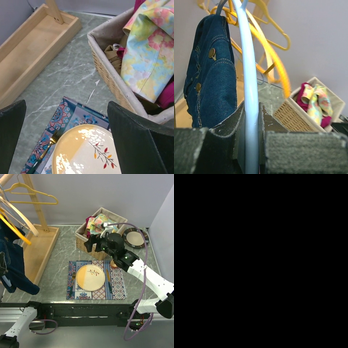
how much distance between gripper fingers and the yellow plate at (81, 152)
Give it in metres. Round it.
0.31
